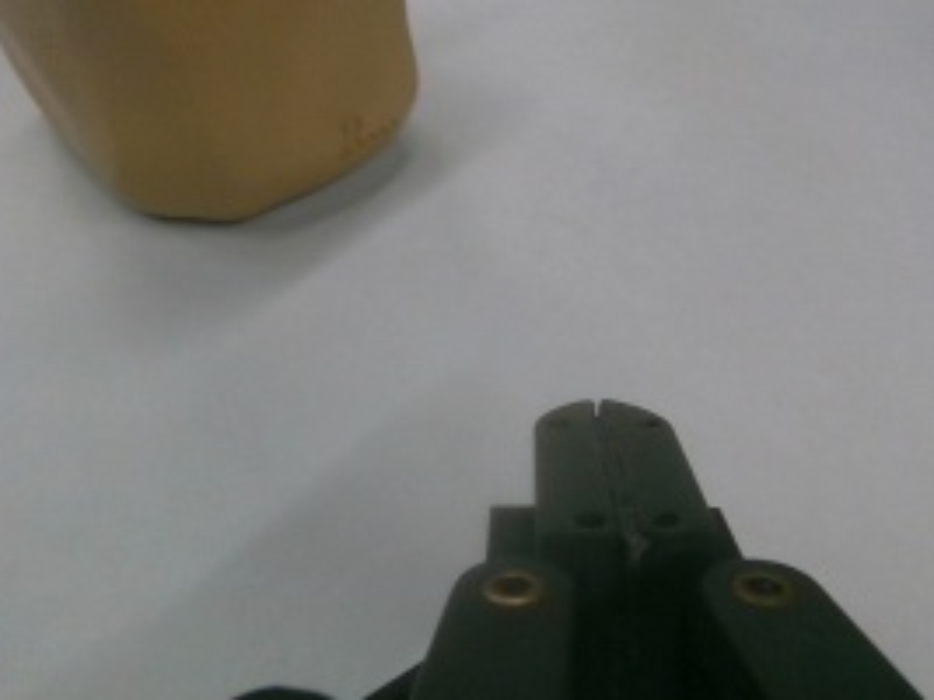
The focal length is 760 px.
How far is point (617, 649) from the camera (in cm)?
7.8
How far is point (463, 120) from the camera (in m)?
0.204
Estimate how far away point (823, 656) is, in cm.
6.1
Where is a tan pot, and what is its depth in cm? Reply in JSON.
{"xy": [218, 99], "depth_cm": 13.8}
